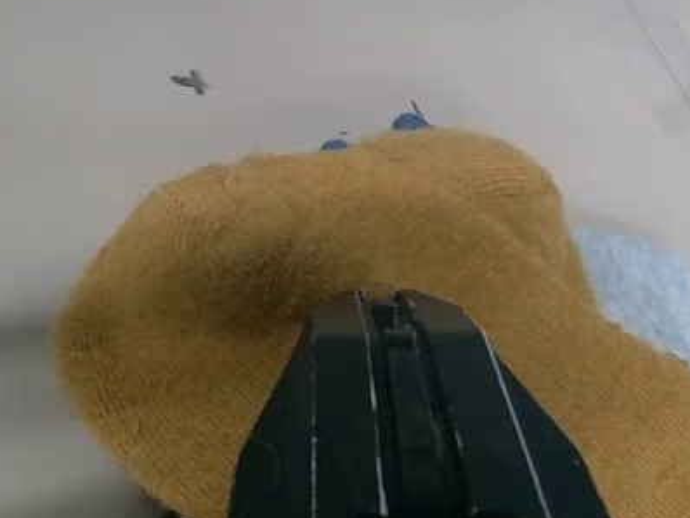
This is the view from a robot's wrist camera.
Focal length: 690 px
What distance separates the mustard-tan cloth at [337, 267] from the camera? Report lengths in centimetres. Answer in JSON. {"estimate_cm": 10.5}
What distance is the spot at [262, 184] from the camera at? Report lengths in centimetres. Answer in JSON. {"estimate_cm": 10.4}
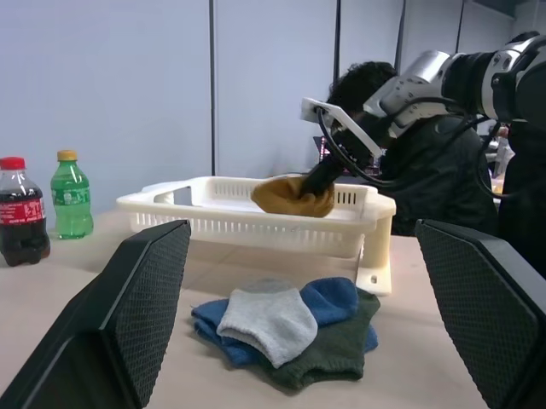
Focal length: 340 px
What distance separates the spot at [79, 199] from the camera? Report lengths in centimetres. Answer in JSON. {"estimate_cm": 61.0}
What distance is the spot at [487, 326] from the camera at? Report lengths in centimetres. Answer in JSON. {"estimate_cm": 6.8}
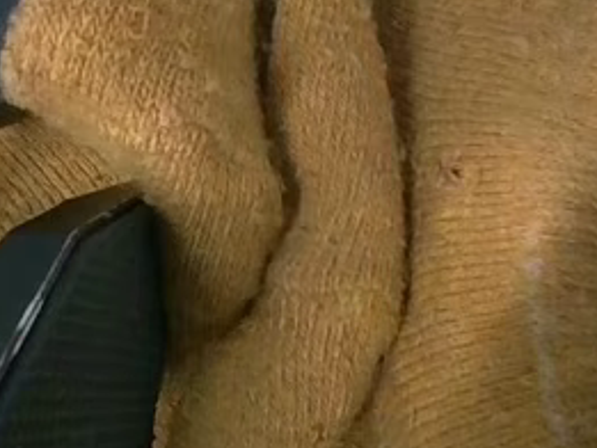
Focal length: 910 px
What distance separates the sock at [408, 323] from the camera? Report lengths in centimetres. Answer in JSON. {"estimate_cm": 9.1}
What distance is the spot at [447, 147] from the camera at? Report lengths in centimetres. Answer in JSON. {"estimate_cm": 9.3}
